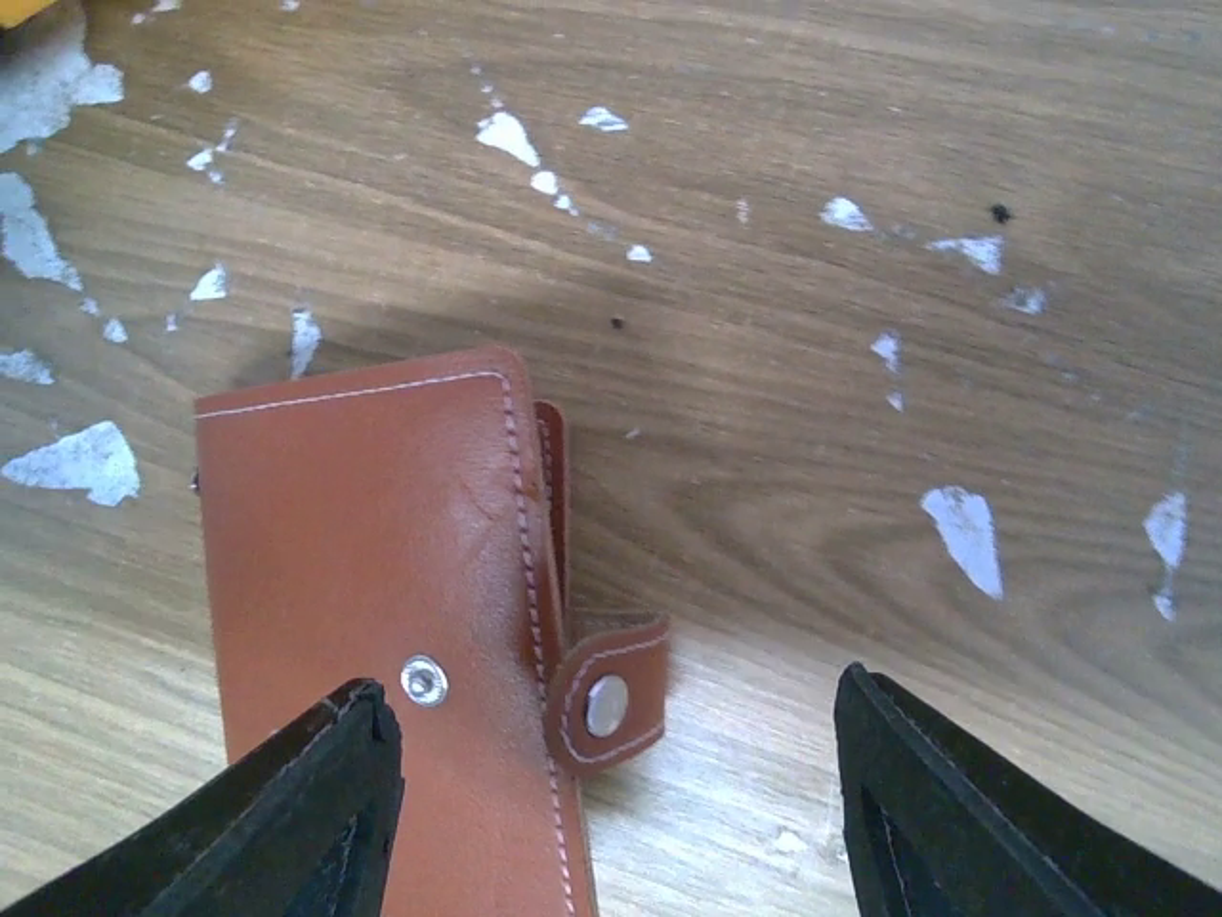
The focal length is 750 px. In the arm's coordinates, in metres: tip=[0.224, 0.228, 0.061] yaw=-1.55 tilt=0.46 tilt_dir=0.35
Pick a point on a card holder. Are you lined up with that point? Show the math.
Card holder: at (384, 505)
Going straight down, the gripper lands at: (642, 659)
Offset right in the picture ≈ -0.042 m
Offset up in the picture ≈ 0.025 m
Picture right, in the arm's axes = (cos(yaw), sin(yaw)) = (cos(-1.55), sin(-1.55)) = (0.021, -1.000)
Picture up, in the arm's axes = (-sin(yaw), cos(yaw)) = (1.000, 0.021)
Move = offset right × picture right + offset up × picture up = -0.042 × (0.021, -1.000) + 0.025 × (1.000, 0.021) = (0.024, 0.043) m
Target = tip + move = (0.224, 0.228) + (0.024, 0.043) = (0.248, 0.271) m
Distance to move = √(0.024² + 0.043²) = 0.049 m
Lined up (within 0.02 m)? 0.049 ≥ 0.02, so no
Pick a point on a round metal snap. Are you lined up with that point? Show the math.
Round metal snap: at (426, 682)
Going straight down, the gripper lands at: (642, 659)
Offset right in the picture ≈ -0.036 m
Offset up in the picture ≈ -0.004 m
Picture right, in the arm's axes = (cos(yaw), sin(yaw)) = (cos(-1.55), sin(-1.55)) = (0.021, -1.000)
Picture up, in the arm's axes = (-sin(yaw), cos(yaw)) = (1.000, 0.021)
Move = offset right × picture right + offset up × picture up = -0.036 × (0.021, -1.000) + (-0.004) × (1.000, 0.021) = (-0.005, 0.036) m
Target = tip + move = (0.224, 0.228) + (-0.005, 0.036) = (0.219, 0.264) m
Distance to move = √((-0.005)² + 0.036²) = 0.036 m
Lined up (within 0.02 m)? 0.036 ≥ 0.02, so no
